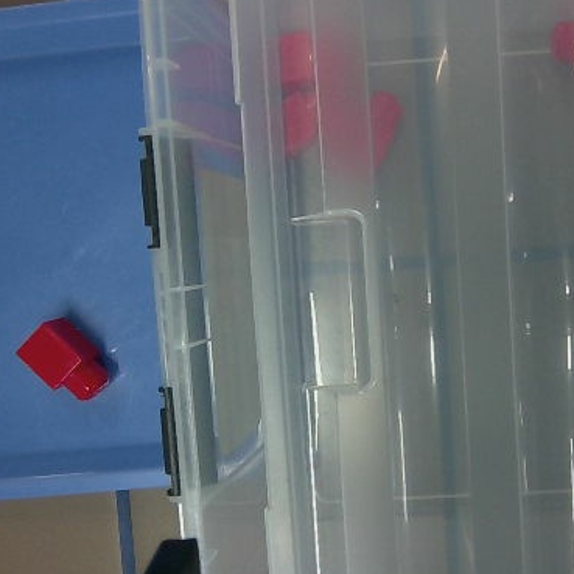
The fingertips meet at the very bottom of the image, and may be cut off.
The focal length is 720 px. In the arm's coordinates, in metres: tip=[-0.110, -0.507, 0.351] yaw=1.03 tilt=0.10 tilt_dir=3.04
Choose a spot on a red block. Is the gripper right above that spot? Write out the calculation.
Red block: pixel (64, 358)
Going straight down, the gripper lands at: (403, 360)
Offset right in the image ≈ -0.229 m
Offset up in the image ≈ 0.010 m
Image right, in the arm's axes = (cos(yaw), sin(yaw)) = (cos(1.03), sin(1.03)) = (0.515, 0.857)
Image up, in the arm's axes = (-sin(yaw), cos(yaw)) = (-0.857, 0.515)
Move = offset right × image right + offset up × image up = -0.229 × (0.515, 0.857) + 0.010 × (-0.857, 0.515) = (-0.127, -0.191) m
Goal = tip + move = (-0.110, -0.507) + (-0.127, -0.191) = (-0.237, -0.698) m
Length of the move = √((-0.127)² + (-0.191)²) = 0.229 m
Lined up (within 0.02 m)? 0.229 ≥ 0.02, so no
